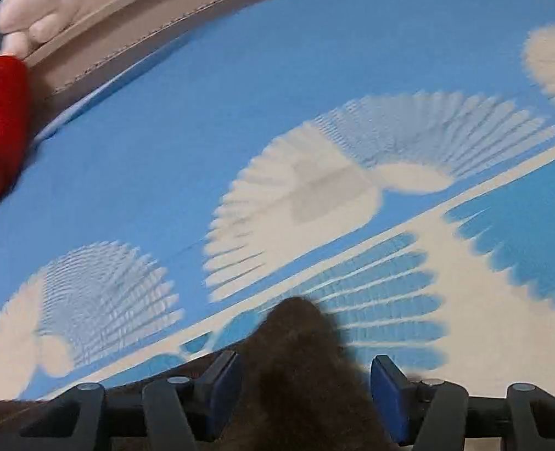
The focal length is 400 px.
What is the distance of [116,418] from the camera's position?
82 mm

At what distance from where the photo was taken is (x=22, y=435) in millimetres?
64

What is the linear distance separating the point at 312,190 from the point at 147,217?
146mm

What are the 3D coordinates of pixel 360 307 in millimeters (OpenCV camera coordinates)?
(41, 40, 199)

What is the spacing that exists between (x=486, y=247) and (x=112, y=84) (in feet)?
2.274

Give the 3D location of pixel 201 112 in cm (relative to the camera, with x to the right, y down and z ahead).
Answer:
(-8.5, -12.7, 44.4)

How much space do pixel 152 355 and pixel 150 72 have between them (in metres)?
0.584

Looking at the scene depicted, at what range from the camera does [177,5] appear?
909 mm

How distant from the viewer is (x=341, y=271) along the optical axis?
22.0 centimetres

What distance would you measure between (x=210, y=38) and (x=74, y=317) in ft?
1.811

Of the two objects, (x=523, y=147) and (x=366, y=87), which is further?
(x=366, y=87)

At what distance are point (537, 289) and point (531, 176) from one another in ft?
0.262

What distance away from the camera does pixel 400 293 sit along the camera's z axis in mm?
195

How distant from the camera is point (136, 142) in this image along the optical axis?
1.516 feet

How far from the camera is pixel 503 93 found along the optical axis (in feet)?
0.892

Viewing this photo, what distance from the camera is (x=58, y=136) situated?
0.661m

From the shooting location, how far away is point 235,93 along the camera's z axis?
17.45 inches

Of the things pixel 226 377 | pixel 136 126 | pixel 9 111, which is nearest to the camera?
pixel 226 377

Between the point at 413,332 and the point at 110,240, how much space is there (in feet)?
0.863

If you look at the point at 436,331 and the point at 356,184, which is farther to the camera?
the point at 356,184

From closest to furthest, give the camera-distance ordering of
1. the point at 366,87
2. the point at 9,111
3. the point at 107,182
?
1. the point at 366,87
2. the point at 107,182
3. the point at 9,111

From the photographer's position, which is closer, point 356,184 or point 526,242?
point 526,242

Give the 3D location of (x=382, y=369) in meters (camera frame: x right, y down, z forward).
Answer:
(0.030, 0.041, 0.111)
